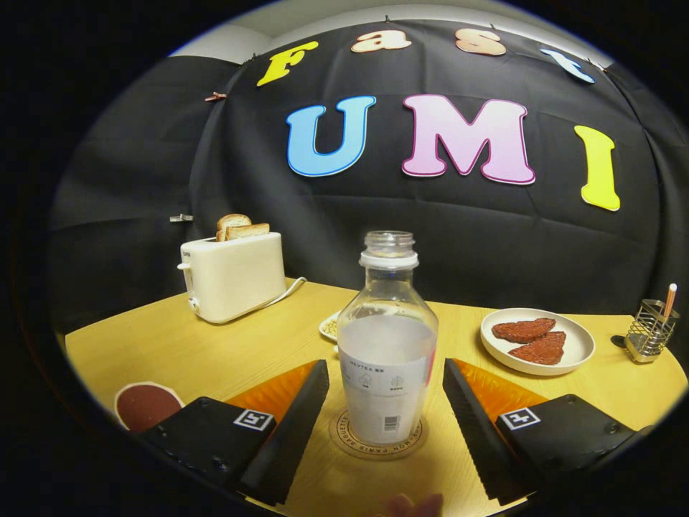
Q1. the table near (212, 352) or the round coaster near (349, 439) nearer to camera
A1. round coaster

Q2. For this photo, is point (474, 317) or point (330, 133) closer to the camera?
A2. point (474, 317)

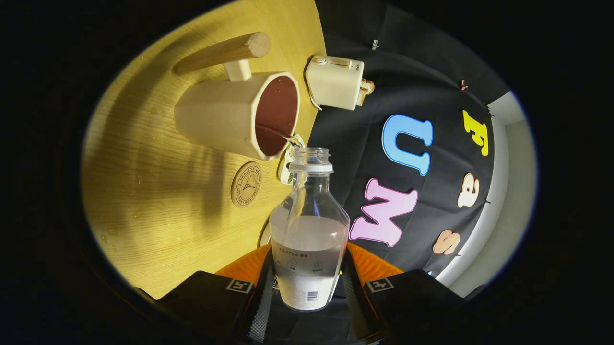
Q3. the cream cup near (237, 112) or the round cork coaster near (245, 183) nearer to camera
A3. cream cup

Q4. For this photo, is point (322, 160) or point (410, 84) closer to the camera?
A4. point (322, 160)

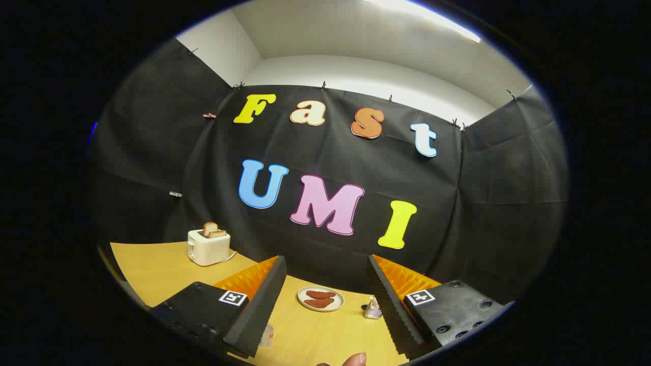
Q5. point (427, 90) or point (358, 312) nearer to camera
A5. point (358, 312)

